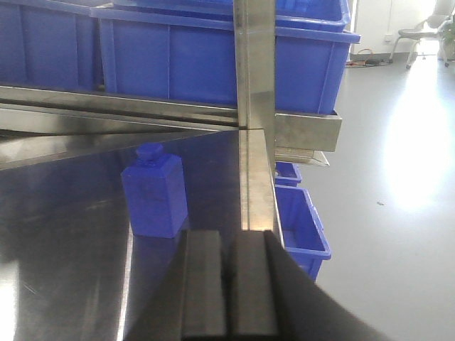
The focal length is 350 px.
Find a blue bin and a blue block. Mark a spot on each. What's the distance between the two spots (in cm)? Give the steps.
Blue bin: at (306, 241), depth ≈ 110.4 cm
Blue block: at (153, 182), depth ≈ 31.8 cm
Difference across the image ≈ 39.2 cm
Depth difference = 110.4 − 31.8 = 78.6 cm
Distance = √(difference across the image² + depth difference²) = √(39.2² + 78.6²) = 87.8 cm
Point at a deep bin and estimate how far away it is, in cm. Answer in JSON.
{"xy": [173, 57], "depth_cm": 62.8}
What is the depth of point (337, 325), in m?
0.070
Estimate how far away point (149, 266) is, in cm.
30.2
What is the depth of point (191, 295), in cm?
8.4
